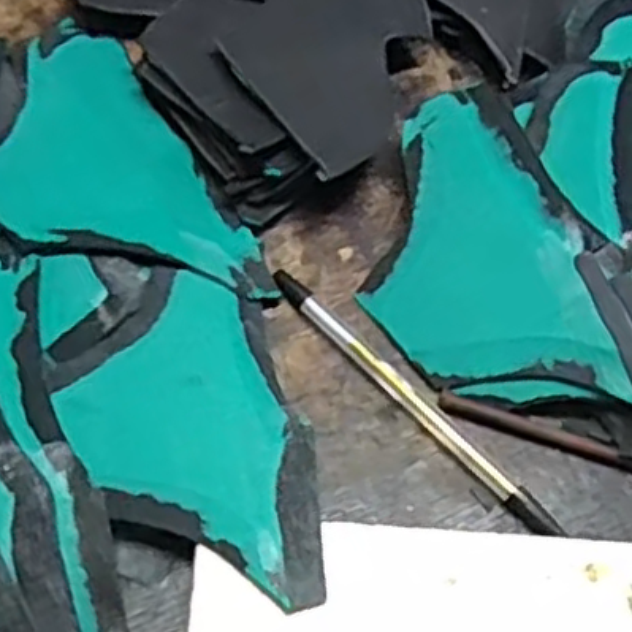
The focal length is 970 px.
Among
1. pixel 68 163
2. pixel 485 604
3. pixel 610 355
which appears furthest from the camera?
pixel 68 163

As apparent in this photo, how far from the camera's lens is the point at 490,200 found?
356 millimetres

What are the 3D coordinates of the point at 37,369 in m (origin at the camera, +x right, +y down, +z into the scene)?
(-0.091, 0.018, 0.323)

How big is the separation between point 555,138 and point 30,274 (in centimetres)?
19.5

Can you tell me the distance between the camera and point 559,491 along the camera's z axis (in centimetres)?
32.9

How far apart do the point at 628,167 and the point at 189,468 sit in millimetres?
194

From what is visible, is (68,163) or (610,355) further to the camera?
(68,163)

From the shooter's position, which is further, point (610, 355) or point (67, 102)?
point (67, 102)

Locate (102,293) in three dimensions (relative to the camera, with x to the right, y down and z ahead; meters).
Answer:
(-0.075, -0.007, 0.346)

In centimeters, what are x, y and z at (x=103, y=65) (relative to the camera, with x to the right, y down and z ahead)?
(-8.5, -10.0, 40.4)

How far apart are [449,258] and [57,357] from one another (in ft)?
0.464

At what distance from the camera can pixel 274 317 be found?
35.6 cm

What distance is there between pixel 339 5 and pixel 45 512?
0.761 ft

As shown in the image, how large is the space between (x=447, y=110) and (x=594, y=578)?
186mm

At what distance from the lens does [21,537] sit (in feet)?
0.960

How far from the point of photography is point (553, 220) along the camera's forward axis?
1.138 feet

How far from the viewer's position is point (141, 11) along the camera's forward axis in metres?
0.403

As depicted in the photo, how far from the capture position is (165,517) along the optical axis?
0.294 metres

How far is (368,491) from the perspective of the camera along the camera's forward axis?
32.4cm

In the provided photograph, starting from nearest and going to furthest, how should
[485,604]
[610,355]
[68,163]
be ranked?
1. [485,604]
2. [610,355]
3. [68,163]

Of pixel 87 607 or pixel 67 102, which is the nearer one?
pixel 87 607

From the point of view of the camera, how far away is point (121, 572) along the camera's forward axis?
11.83 inches

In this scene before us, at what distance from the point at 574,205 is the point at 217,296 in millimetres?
132
